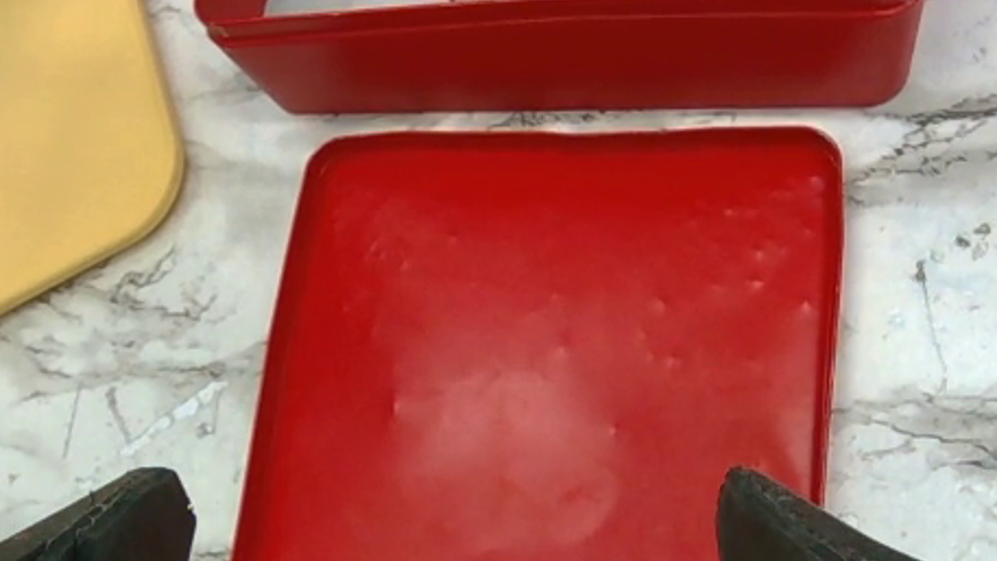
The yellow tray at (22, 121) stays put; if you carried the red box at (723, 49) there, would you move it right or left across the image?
left
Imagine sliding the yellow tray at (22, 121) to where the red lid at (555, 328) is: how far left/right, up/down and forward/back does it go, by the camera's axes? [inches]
9.5 right, then 4.0 down, then 4.1 back
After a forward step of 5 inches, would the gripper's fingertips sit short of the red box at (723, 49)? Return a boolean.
True
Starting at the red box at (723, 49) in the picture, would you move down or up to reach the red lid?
down
